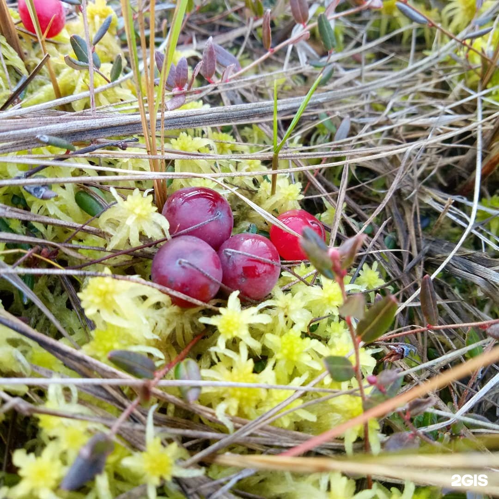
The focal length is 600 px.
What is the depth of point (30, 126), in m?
0.116
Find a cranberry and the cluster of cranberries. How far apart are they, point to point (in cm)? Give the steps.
Cranberry: at (187, 269), depth ≈ 9.9 cm
Cluster of cranberries: at (220, 250), depth ≈ 10.9 cm
Offset in the image plane ≈ 0.6 cm
Depth offset = 10.9 - 9.9 = 1.0 cm
Distance = sqrt(offset in the image plane^2 + depth offset^2) = sqrt(0.6^2 + 1.0^2) = 1.2 cm
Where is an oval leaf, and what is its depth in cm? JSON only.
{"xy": [88, 462], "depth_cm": 8.3}
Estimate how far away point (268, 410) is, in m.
0.097
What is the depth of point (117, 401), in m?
0.096
